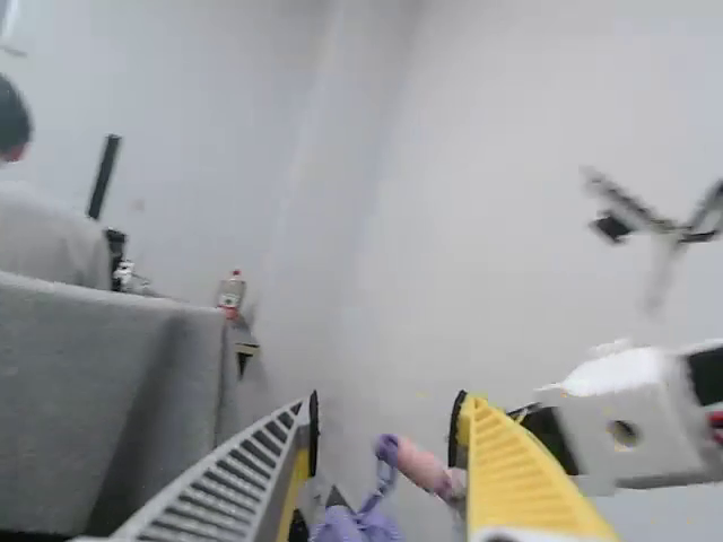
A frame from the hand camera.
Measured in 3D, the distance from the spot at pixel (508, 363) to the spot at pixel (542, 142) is 48.9 cm.
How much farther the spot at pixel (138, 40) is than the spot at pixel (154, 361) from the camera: 146.7 cm.
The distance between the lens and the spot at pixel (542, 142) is 113.9 cm.
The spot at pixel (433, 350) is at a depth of 132.3 cm.
